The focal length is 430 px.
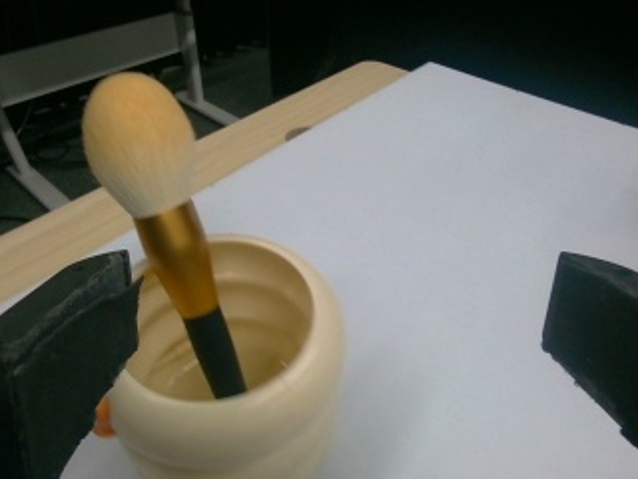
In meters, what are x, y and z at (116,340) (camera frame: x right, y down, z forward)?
(-0.037, 0.018, 0.077)

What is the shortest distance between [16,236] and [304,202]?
244 mm

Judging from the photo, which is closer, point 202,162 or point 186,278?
point 186,278

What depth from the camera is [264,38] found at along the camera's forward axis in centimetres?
244.8

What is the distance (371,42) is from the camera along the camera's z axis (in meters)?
1.47

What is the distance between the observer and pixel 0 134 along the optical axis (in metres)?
1.36

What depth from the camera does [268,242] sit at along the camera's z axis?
0.643 feet

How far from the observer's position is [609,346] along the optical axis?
3.09 inches

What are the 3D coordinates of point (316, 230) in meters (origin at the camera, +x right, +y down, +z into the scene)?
(-0.003, -0.007, 0.345)

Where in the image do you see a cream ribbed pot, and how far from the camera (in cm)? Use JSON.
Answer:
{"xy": [236, 430], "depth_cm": 14.4}

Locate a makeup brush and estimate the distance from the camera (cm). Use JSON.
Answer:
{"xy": [168, 224], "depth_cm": 15.8}

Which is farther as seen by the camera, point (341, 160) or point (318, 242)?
point (341, 160)

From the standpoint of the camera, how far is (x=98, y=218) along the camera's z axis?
0.37m

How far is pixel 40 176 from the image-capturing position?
1432mm

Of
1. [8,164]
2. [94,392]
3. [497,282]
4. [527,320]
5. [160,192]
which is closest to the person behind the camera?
[94,392]

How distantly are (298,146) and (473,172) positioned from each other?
0.565 feet

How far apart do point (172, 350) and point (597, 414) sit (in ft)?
0.79

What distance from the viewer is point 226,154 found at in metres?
0.45
